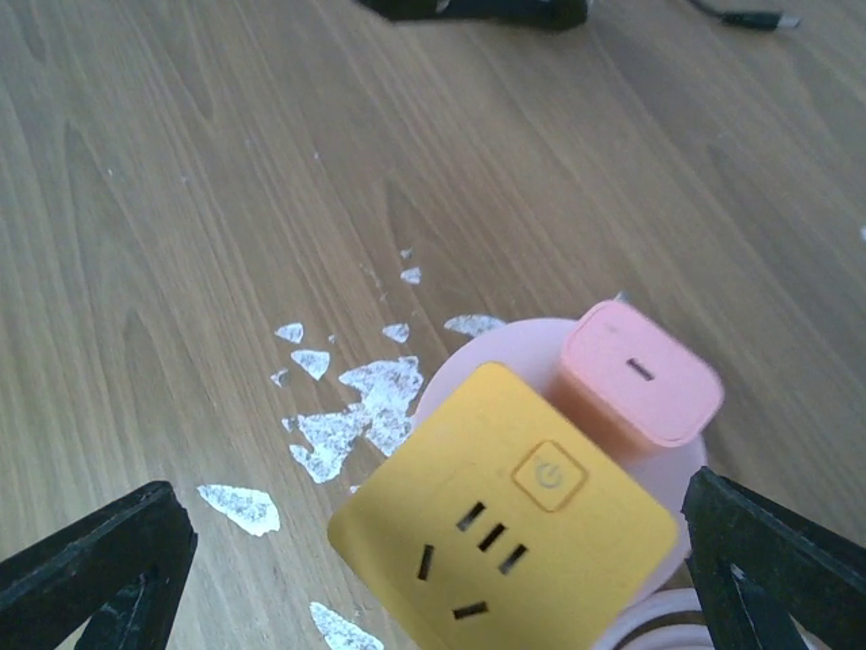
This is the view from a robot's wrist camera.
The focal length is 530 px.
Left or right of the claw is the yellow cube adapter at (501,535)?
right
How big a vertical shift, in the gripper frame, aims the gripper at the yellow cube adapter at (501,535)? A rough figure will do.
22 mm down
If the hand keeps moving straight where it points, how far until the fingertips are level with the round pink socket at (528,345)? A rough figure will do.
96 mm
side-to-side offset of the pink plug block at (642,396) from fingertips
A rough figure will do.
55 mm right
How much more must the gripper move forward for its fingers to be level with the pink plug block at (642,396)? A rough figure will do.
47 mm
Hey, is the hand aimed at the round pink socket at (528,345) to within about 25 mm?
no
